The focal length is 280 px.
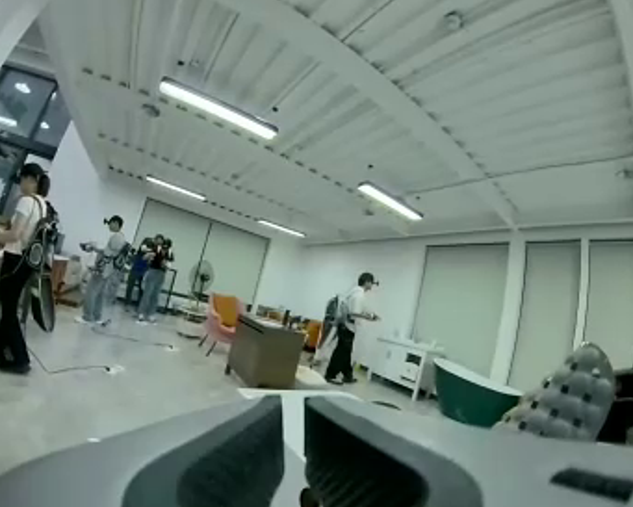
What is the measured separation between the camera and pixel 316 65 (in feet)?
6.72

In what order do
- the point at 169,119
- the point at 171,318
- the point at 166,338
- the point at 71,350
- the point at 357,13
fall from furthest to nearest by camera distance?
the point at 171,318 > the point at 166,338 > the point at 169,119 > the point at 71,350 > the point at 357,13

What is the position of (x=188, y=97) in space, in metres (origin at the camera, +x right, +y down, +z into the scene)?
(-1.120, -1.409, 2.158)

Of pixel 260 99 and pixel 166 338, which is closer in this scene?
pixel 260 99

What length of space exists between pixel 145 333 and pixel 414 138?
14.419ft

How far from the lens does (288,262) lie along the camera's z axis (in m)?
5.97

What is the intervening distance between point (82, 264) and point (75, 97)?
12.125ft

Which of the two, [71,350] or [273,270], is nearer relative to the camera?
[71,350]

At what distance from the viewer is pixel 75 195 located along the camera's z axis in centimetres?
436.6

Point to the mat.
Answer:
(568, 396)

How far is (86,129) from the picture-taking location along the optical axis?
3000mm

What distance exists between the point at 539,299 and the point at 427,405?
84.63 inches

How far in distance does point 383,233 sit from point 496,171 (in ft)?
8.99

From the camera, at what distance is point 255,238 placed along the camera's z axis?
5728mm

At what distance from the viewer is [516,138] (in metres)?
2.27

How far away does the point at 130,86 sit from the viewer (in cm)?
246.9

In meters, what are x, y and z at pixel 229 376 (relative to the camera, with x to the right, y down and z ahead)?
(-1.004, 1.435, 2.980)

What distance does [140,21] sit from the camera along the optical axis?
163.0 centimetres
